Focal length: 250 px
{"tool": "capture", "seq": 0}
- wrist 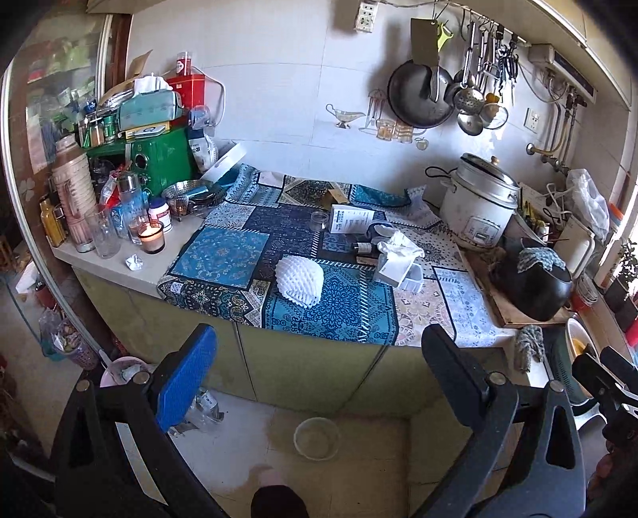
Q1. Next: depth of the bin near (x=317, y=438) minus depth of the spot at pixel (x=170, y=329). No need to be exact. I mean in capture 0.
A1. 205 millimeters.

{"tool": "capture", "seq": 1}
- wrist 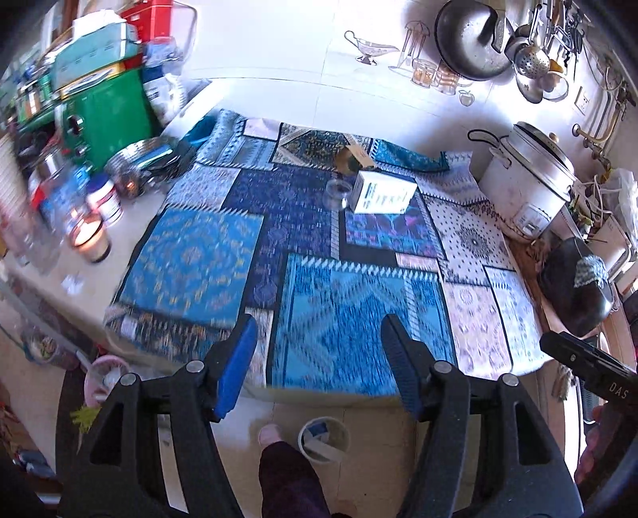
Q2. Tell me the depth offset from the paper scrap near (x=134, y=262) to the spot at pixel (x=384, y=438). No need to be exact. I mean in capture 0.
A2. 379 millimeters.

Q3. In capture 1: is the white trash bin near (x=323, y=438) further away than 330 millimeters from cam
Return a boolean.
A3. True

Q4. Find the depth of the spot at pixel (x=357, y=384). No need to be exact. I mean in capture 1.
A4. 262 millimeters.

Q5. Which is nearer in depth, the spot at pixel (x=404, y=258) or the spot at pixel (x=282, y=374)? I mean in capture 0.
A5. The spot at pixel (x=404, y=258).

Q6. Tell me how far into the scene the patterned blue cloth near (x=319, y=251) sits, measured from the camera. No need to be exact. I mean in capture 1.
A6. 375 millimeters.

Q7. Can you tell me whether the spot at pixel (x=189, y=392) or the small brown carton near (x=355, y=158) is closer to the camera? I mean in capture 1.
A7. The spot at pixel (x=189, y=392).

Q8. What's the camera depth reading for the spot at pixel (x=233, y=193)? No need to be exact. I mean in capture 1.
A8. 428 millimeters.

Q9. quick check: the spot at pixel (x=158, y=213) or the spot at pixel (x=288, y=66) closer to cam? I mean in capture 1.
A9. The spot at pixel (x=158, y=213).

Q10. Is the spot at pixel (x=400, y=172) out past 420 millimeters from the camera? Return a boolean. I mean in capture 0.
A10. True

